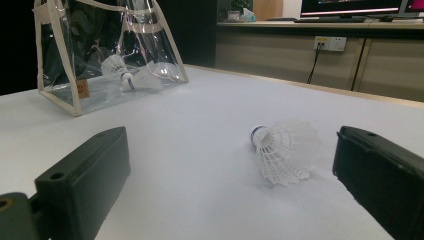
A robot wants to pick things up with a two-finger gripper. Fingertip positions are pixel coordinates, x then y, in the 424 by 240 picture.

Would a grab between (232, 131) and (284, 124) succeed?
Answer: No

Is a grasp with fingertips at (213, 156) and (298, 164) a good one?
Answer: No

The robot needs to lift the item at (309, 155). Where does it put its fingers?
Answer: [[245, 138], [323, 149]]

